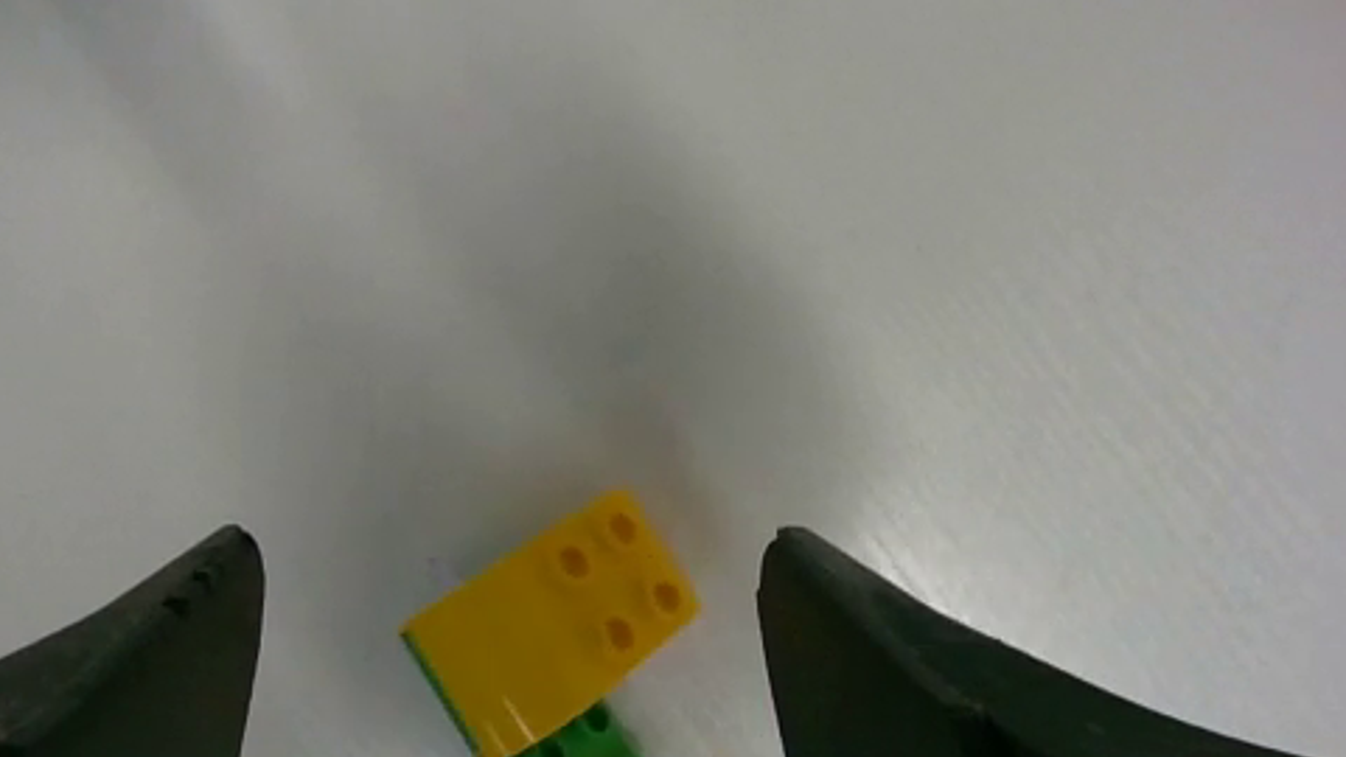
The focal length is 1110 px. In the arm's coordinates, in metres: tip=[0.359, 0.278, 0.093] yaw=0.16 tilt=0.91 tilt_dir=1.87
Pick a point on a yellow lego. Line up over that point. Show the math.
Yellow lego: at (531, 643)
Where the gripper would land: (576, 523)
Offset right in the picture ≈ -0.007 m
Offset up in the picture ≈ -0.021 m
Picture right, in the arm's axes = (cos(yaw), sin(yaw)) = (cos(0.16), sin(0.16)) = (0.987, 0.159)
Picture up, in the arm's axes = (-sin(yaw), cos(yaw)) = (-0.159, 0.987)
Move = offset right · picture right + offset up · picture up = -0.007 · (0.987, 0.159) + (-0.021) · (-0.159, 0.987) = (-0.004, -0.022) m
Goal = tip + move = (0.359, 0.278) + (-0.004, -0.022) = (0.355, 0.256) m
Distance to move = √((-0.004)² + (-0.022)²) = 0.022 m
Lined up already (within 0.02 m)? 0.022 ≥ 0.02, so no
